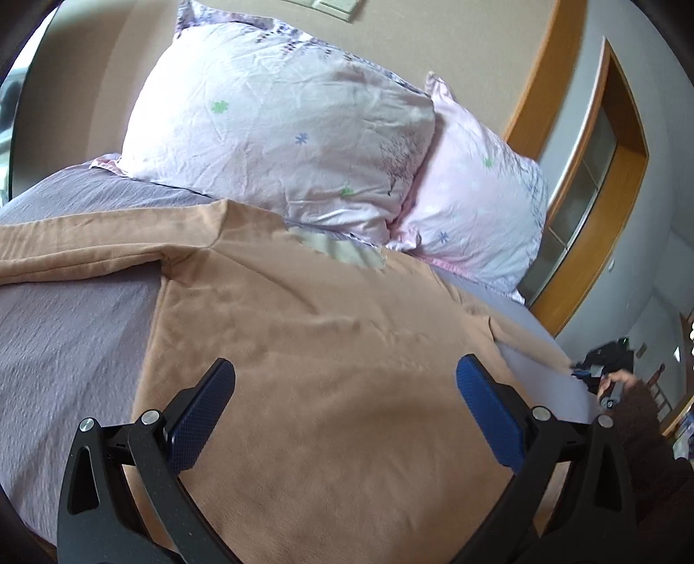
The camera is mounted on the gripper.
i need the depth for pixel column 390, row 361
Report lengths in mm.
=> 243 mm
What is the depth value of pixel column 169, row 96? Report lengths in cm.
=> 28.3 cm
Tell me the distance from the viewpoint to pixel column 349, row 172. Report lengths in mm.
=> 423 mm
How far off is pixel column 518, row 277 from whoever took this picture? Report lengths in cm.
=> 63.6 cm
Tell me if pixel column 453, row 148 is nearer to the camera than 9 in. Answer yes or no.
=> no
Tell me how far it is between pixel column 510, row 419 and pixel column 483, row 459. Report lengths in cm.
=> 17.9 cm
